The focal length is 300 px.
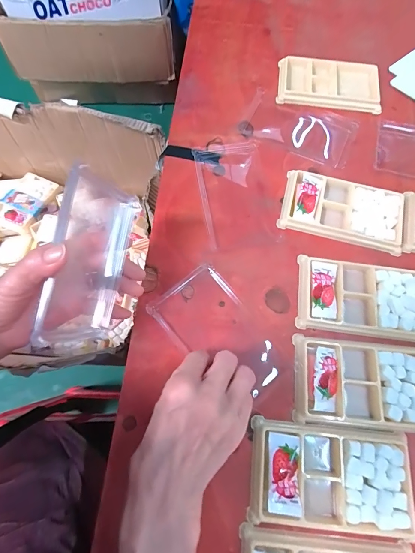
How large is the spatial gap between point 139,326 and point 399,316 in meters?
0.259

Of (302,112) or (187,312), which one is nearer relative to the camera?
(187,312)

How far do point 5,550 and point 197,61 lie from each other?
596mm

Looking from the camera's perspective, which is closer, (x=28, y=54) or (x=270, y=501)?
(x=270, y=501)

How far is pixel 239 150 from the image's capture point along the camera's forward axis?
0.376 meters

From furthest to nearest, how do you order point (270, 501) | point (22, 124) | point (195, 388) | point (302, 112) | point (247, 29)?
1. point (22, 124)
2. point (247, 29)
3. point (302, 112)
4. point (270, 501)
5. point (195, 388)

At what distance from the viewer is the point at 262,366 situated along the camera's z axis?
28.8cm

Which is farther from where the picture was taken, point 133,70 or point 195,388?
point 133,70

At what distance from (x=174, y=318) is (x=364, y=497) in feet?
0.728

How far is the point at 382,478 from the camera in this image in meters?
0.252

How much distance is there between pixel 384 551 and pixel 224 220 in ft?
1.056

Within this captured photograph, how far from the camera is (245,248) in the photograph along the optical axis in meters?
0.330

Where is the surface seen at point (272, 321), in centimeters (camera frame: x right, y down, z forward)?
(6.6, 4.6, 30.6)

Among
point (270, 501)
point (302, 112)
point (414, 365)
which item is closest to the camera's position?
point (270, 501)

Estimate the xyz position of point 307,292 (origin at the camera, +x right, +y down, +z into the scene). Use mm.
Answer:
(102, 16, 307)

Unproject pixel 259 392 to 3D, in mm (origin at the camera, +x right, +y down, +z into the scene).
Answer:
(49, 109, 281)

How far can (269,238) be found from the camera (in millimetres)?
334

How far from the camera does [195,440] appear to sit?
20.3cm

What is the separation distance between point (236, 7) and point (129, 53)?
2.735 ft

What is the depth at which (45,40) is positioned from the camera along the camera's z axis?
1067 millimetres

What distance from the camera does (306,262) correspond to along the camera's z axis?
0.319 m

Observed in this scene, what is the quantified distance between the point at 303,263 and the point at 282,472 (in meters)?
0.194

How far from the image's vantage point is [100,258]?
28.9cm
